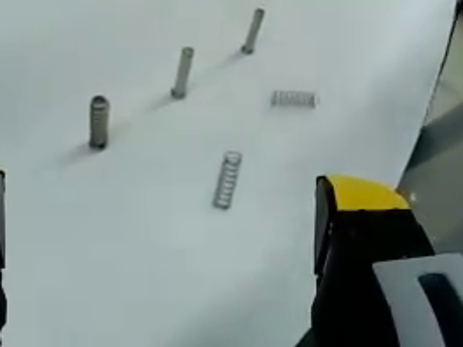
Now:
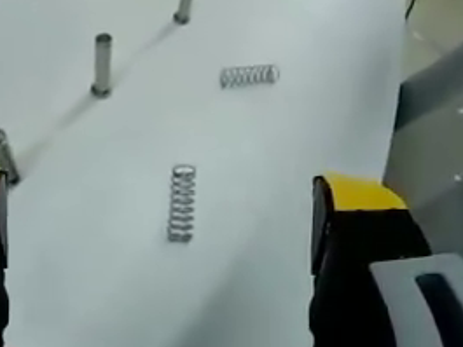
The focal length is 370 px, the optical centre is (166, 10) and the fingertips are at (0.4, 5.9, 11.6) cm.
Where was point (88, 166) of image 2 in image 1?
[159, 146]
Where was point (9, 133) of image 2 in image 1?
[111, 104]
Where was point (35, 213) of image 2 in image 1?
[113, 173]
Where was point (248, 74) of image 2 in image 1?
[295, 97]
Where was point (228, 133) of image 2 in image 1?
[270, 139]
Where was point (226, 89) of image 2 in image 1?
[275, 107]
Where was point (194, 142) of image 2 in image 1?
[243, 143]
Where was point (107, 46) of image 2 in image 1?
[189, 58]
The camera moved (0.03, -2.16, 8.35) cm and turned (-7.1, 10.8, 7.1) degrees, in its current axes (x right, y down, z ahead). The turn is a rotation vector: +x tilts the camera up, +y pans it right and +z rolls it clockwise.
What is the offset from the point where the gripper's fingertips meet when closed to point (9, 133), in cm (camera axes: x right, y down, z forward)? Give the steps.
Match in image 1: (111, 104)
Lens distortion: too large to triangulate
Depth ≈ 23.5 cm
Right of the camera ≈ -11.1 cm
Down from the camera ≈ 8.7 cm
Offset = (right, down, depth) − fingertips = (-11.1, 8.7, 23.5) − (0.4, 5.9, 11.6) = (-11.5, 2.8, 11.9) cm
Is that point where the fingertips would close? no
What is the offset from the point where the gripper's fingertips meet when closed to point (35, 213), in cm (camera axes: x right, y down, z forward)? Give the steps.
Match in image 1: (113, 173)
Lens distortion: too large to triangulate
Depth ≈ 19.4 cm
Right of the camera ≈ -8.1 cm
Down from the camera ≈ 12.6 cm
Offset = (right, down, depth) − fingertips = (-8.1, 12.6, 19.4) − (0.4, 5.9, 11.6) = (-8.5, 6.7, 7.8) cm
Is that point where the fingertips would close? no
